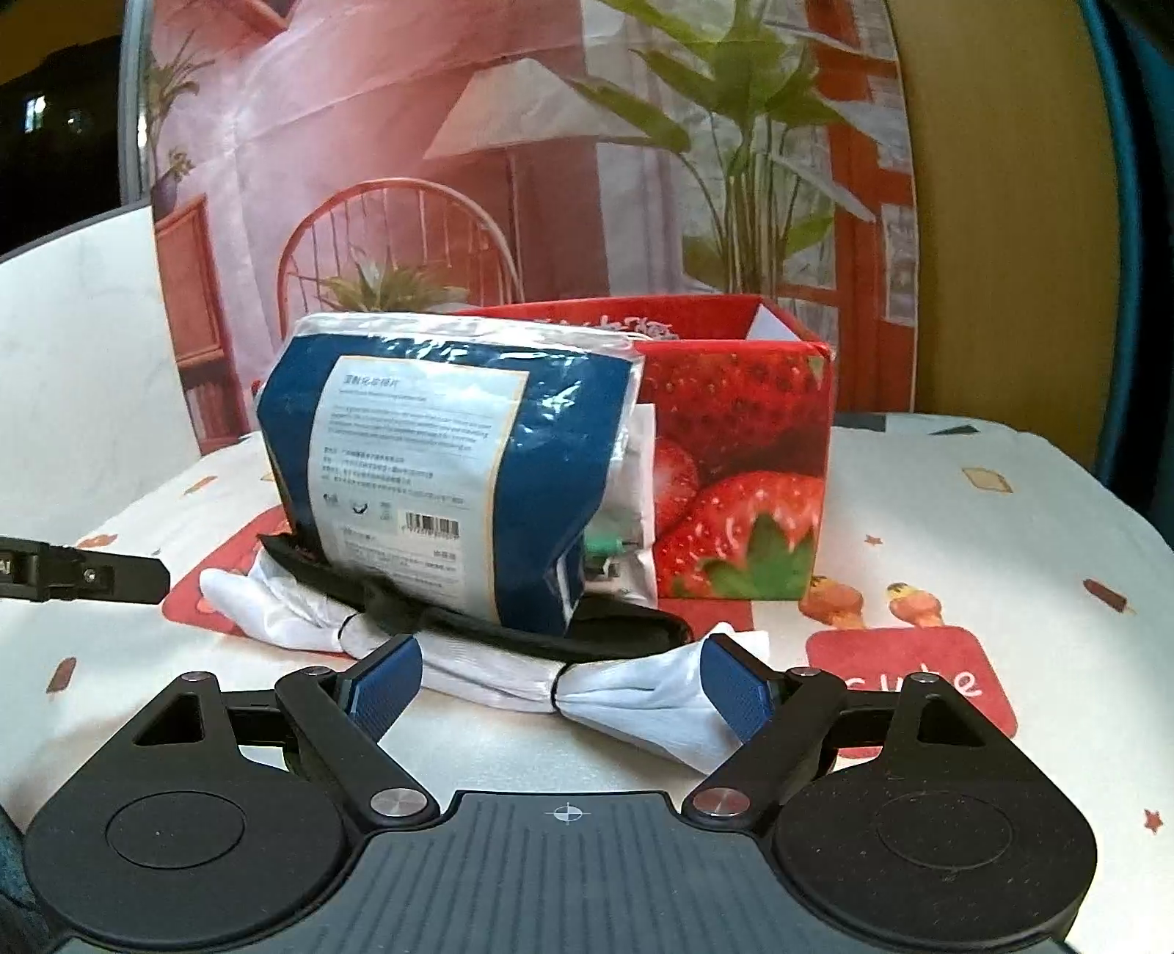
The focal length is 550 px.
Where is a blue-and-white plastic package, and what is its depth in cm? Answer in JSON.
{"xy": [446, 455], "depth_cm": 21.0}
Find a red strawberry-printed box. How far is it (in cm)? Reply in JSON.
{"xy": [739, 385], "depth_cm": 22.2}
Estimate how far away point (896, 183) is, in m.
0.49
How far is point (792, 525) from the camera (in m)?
0.25
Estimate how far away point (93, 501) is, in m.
0.91
